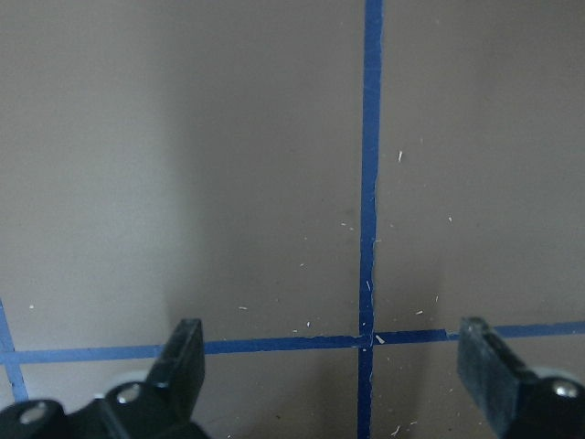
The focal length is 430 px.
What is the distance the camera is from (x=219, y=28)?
8.93 inches

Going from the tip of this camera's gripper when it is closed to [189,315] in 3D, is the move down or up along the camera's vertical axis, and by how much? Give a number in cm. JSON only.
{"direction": "down", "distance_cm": 2.5}

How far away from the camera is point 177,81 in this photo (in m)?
0.234

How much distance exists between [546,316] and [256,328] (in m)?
0.196

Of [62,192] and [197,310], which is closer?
[62,192]

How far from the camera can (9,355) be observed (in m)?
0.283

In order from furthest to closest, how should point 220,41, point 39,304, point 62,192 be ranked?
point 39,304
point 62,192
point 220,41

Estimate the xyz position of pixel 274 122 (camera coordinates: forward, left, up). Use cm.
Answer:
(24.3, 1.4, 5.5)

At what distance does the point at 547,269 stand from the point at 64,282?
1.018 ft

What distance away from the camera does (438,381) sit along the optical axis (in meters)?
0.302

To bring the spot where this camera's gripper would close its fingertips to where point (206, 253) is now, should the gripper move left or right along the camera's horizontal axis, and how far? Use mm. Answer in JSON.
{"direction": "left", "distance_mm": 69}

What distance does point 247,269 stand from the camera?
10.63 inches

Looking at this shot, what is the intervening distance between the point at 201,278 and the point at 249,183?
0.069m

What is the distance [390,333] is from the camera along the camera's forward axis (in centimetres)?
28.8

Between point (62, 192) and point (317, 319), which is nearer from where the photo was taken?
point (62, 192)

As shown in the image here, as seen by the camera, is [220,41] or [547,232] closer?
[220,41]

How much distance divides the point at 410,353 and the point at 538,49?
0.203 metres

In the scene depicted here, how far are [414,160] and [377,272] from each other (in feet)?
0.243

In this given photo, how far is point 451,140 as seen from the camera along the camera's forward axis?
250 millimetres

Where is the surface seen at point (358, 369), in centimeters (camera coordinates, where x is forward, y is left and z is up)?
(29.6, -4.1, -10.5)

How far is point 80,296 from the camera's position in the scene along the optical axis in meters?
0.272

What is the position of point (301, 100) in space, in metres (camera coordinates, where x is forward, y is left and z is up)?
(0.240, -0.001, 0.066)

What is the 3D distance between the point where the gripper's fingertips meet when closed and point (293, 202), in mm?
111

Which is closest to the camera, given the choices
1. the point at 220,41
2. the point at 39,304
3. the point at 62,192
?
the point at 220,41

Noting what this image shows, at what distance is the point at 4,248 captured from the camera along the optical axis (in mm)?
260

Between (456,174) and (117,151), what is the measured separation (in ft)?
0.653

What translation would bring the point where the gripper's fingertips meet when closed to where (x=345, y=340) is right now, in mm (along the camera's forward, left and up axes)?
(129, -19, -44)
